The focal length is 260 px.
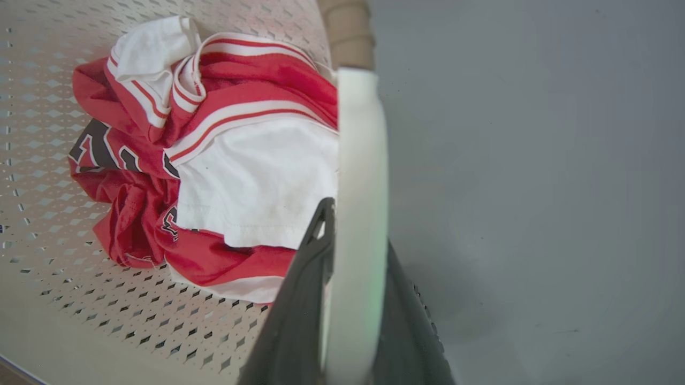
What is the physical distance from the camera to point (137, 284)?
25.6 centimetres

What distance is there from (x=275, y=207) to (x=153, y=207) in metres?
0.143

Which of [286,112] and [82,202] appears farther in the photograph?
[82,202]

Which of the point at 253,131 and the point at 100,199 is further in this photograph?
the point at 100,199

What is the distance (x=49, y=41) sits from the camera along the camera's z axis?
21.2 centimetres

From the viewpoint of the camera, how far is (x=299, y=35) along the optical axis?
0.203m

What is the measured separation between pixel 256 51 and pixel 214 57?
36 mm

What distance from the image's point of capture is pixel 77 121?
0.260m

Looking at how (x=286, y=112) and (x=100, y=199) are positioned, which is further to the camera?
(x=100, y=199)

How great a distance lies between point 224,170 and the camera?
213mm

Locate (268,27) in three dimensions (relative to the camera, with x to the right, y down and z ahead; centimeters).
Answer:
(-5.4, -12.5, 20.2)

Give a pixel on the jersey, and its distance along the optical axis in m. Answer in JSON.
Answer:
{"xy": [251, 182], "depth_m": 0.210}

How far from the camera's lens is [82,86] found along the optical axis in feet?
0.780

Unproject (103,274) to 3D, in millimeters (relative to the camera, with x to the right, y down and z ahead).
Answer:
(-237, 86, 259)

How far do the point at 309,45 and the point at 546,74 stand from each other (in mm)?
181

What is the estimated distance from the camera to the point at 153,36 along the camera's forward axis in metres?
0.205

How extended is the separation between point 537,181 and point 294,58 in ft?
0.706

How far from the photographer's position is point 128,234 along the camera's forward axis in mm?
264
